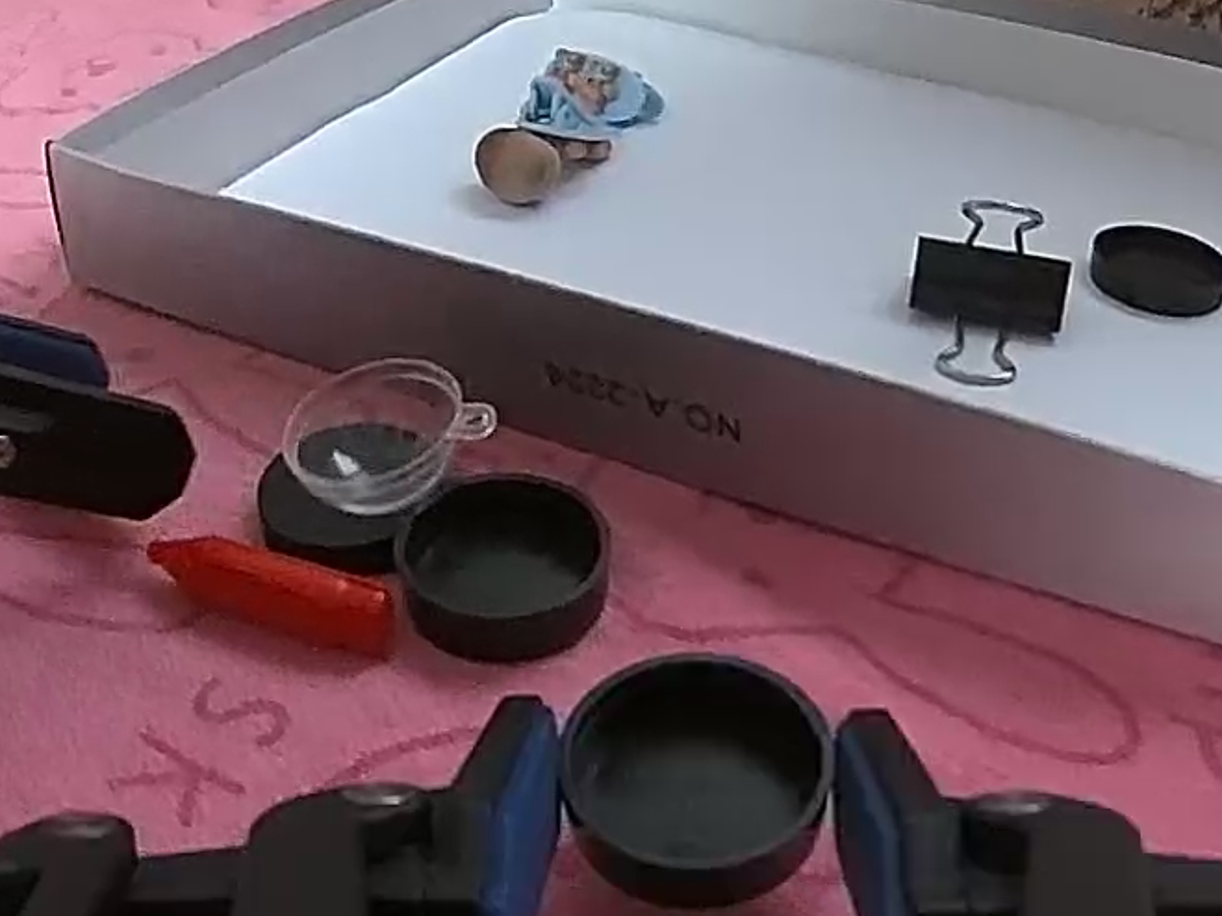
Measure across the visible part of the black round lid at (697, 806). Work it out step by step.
Physical size ~ 3.0 cm
Endpoints: (697, 655), (697, 907)
Size in pixels = 907 - 655 = 252 px
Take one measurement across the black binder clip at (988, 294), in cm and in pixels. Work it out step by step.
Physical size ~ 3.3 cm
Endpoints: (912, 283), (1064, 305)
Size in pixels = sqrt((1064 - 912)**2 + (305 - 283)**2) = 154 px
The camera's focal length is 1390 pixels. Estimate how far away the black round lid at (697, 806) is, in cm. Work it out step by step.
Distance from the camera = focal length * physical size / size in pixels = 1390 * 3.0 / 252 = 16.5 cm
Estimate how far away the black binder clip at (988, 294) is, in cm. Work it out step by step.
Distance from the camera = focal length * physical size / size in pixels = 1390 * 3.3 / 154 = 29.8 cm
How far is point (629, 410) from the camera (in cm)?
24.1
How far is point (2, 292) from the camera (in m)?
0.30
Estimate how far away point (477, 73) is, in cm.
40.9
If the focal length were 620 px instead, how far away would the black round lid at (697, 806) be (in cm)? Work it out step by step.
Distance from the camera = focal length * physical size / size in pixels = 620 * 3.0 / 252 = 7.4 cm
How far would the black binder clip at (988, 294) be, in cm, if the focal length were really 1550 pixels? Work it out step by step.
Distance from the camera = focal length * physical size / size in pixels = 1550 * 3.3 / 154 = 33.2 cm
